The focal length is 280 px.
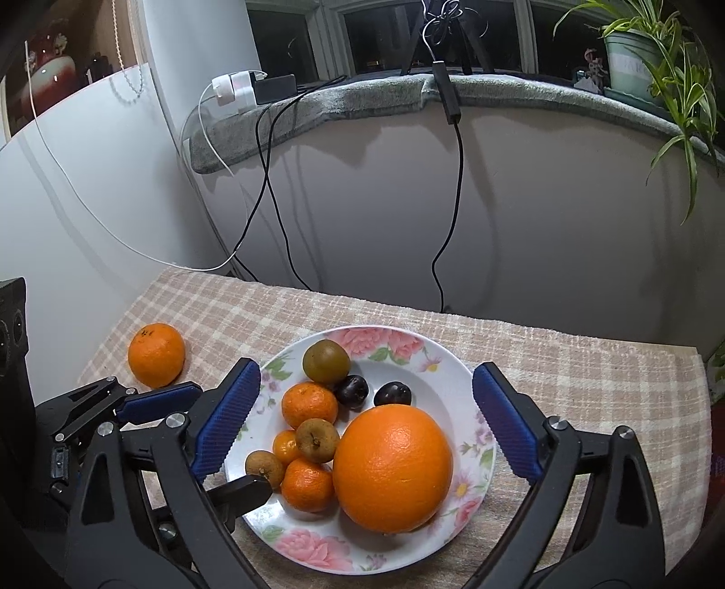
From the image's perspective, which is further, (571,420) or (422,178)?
(422,178)

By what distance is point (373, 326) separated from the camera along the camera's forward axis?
0.696ft

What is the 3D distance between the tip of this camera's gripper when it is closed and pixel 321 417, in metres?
0.069

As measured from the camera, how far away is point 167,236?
43.5 cm

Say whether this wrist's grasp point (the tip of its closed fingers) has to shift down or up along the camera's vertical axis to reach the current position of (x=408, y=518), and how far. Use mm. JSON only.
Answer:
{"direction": "down", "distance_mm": 73}

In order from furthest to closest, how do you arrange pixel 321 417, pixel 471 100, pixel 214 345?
pixel 214 345
pixel 471 100
pixel 321 417

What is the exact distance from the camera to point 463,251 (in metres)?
0.369

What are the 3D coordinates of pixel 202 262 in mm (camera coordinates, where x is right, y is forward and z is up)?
(-348, 528, 51)

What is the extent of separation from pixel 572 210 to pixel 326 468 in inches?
14.21

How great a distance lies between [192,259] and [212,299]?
0.247 meters

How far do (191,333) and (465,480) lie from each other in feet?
1.049

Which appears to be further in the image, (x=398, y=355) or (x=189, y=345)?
(x=189, y=345)

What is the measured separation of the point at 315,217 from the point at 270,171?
10.4 centimetres

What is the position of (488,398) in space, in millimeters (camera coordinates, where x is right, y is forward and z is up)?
(48, 95, -44)

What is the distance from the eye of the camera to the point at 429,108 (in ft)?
0.826

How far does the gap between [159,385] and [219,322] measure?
105mm

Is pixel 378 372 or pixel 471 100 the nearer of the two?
pixel 378 372

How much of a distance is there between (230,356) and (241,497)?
203 millimetres

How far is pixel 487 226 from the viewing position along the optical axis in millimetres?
329

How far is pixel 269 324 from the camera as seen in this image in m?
0.281

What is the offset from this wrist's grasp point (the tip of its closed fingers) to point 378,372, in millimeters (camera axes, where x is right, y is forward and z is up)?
(9, 74, -29)

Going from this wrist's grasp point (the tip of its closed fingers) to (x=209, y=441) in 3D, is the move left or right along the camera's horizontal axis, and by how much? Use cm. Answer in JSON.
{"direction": "left", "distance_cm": 4.8}

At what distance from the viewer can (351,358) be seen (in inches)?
8.28

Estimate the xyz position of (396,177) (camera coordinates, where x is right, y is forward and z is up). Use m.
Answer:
(0.040, 0.330, 0.135)

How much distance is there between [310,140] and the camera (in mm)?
331

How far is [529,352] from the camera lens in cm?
20.2

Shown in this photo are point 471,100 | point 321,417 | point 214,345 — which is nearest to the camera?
point 321,417
